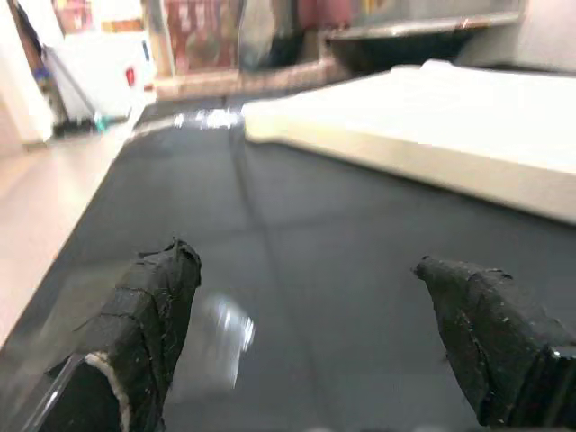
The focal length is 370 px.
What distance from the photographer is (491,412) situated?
0.07 metres

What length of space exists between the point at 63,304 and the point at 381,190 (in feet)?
0.78

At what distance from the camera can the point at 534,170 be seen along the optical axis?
0.803ft

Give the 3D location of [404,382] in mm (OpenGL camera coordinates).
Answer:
(47, -68, -150)

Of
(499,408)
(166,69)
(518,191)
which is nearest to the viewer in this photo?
(499,408)

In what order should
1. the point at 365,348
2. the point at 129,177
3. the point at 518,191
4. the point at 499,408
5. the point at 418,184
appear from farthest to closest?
the point at 129,177, the point at 418,184, the point at 518,191, the point at 365,348, the point at 499,408

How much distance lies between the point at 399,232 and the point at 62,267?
0.738 ft

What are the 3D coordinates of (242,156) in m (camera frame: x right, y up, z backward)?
(-0.051, 0.064, -0.399)

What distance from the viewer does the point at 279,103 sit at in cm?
45.0

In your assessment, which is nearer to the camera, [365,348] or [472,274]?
[472,274]

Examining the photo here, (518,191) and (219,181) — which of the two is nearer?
(518,191)

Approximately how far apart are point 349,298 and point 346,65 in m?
0.79

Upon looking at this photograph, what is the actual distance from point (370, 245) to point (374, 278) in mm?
34

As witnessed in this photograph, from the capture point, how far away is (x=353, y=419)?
13.7 cm

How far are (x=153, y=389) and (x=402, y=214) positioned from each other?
0.23 meters

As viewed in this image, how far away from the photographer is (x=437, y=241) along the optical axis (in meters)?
0.24

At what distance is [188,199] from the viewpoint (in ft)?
1.04

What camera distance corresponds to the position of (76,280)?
0.23m

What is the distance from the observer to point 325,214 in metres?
0.28

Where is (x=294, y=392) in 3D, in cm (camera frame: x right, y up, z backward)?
(0.2, -7.2, -14.9)

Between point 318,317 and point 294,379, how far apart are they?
0.04 meters

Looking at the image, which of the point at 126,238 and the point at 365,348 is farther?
the point at 126,238

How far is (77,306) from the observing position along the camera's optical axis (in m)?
0.20
